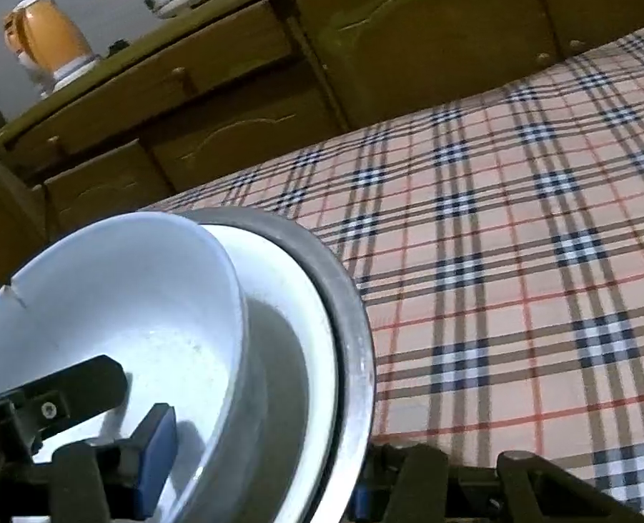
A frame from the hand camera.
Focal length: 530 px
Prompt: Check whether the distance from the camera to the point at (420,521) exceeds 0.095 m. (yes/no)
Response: no

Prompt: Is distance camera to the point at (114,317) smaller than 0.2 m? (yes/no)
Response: yes

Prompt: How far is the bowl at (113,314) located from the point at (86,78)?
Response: roughly 0.882 m

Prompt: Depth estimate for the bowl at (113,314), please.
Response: roughly 0.160 m

